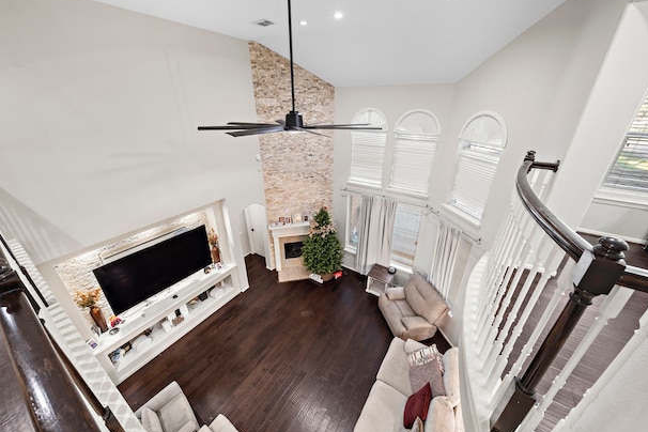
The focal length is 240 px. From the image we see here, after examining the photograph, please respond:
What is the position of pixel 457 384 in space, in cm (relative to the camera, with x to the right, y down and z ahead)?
(172, 217, 316)

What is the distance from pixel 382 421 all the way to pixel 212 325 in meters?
3.46

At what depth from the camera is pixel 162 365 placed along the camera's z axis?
13.5 ft

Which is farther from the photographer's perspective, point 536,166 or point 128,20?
point 128,20

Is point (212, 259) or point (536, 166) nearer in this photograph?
point (536, 166)

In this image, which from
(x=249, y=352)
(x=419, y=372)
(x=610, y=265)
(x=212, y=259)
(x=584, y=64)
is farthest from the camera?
(x=212, y=259)

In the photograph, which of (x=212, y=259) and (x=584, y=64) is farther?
(x=212, y=259)

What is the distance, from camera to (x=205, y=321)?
195 inches

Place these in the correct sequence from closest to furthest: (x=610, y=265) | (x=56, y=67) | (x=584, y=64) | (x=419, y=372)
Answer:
1. (x=610, y=265)
2. (x=584, y=64)
3. (x=56, y=67)
4. (x=419, y=372)

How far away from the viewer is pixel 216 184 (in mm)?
4407

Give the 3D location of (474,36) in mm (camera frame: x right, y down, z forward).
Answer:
(1900, -2266, 3006)

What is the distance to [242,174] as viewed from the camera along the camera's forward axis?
481 centimetres

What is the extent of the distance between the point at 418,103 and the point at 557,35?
7.09ft

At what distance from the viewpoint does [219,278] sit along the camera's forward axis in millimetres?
5077

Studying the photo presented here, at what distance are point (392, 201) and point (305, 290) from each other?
114 inches

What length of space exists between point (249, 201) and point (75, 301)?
296cm

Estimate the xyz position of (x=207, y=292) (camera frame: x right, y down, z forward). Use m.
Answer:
(-2.49, 1.63, 5.25)

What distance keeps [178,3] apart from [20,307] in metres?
3.75

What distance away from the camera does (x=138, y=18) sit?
2983 millimetres

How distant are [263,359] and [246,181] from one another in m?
3.31

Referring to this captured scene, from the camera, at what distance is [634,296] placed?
7.45 feet

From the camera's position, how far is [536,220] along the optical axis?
3.69ft

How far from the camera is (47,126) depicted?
255cm
